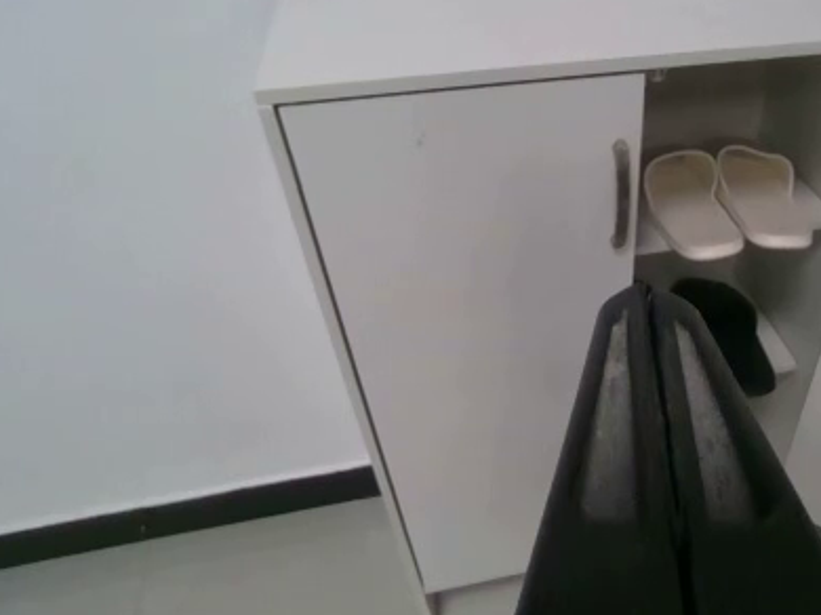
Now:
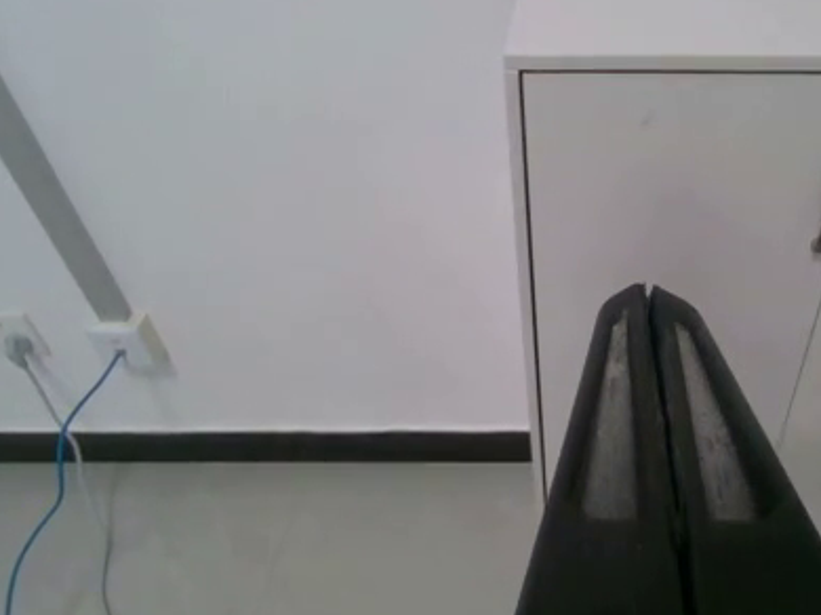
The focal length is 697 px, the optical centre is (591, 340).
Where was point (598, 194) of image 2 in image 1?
[386, 220]
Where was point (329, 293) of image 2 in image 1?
[137, 356]
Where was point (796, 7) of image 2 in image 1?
[556, 15]
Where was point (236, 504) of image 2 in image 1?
[69, 602]
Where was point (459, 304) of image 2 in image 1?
[287, 345]
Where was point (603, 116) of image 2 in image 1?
[372, 142]
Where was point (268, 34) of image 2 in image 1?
[2, 85]
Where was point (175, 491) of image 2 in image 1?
out of view
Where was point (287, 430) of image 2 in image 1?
[118, 510]
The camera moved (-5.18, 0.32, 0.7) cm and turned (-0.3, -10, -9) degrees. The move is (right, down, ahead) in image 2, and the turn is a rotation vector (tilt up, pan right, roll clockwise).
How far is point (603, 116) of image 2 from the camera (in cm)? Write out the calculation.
Same point in image 1: (372, 142)
Lens distortion: small
Without the rotation = (372, 142) rotated by (0.3, 10, 9) degrees = (532, 123)
Parallax in x = 532 - 603 = -71 px
Pixels from centre = 532 - 591 = -59 px
Depth = (focal length * move right - pixels from centre * move ahead) / parallax = (697 * (-5.18) - (-59) * 0.7) / (-71) = (-3610.46 - (-41.3)) / (-71) = -3569.16 / (-71) = 50.3 cm
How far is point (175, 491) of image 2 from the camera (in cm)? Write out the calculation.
Same point in image 1: out of view, so can't triangulate
Depth by eye ≈ 115.8 cm
